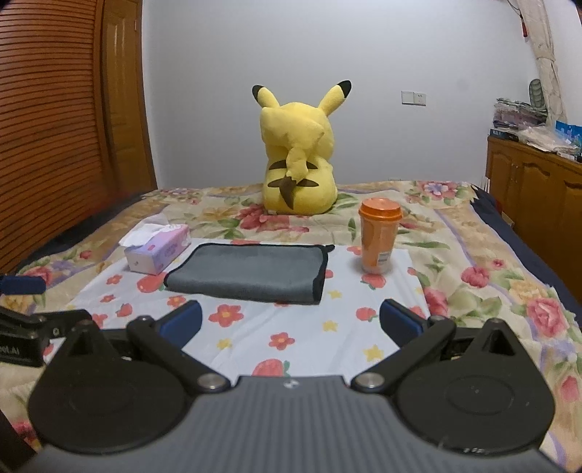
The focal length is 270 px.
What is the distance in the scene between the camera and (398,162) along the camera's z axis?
65.33 inches

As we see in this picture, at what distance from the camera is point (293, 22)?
1342mm

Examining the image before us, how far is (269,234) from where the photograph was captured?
737 millimetres

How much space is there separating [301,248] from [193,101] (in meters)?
1.670

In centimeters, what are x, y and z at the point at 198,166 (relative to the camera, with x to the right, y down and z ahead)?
(-71.9, -55.1, 190.7)

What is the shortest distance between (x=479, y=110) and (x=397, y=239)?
1.508 m

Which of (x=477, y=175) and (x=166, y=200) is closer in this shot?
(x=166, y=200)

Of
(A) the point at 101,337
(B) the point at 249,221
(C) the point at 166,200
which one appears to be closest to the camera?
(A) the point at 101,337

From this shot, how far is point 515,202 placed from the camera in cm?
118.8

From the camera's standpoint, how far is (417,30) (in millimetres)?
1218

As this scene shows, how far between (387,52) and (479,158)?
3.150 feet

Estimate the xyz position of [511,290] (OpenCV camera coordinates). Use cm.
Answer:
(45.9, 10.7, 42.1)

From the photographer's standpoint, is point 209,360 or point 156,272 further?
point 156,272

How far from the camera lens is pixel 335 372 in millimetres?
306

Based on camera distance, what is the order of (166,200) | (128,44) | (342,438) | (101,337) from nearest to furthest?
(342,438)
(101,337)
(166,200)
(128,44)

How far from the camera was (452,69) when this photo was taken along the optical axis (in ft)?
4.221

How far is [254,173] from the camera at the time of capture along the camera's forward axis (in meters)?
1.863

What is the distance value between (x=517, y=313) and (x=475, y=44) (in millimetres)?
1852

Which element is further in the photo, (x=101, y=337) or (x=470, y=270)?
(x=470, y=270)

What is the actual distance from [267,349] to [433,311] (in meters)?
0.275

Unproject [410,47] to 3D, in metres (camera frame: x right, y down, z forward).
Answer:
(0.756, -1.234, 1.293)

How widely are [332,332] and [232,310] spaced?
166mm

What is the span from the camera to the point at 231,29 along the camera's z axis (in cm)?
140.6
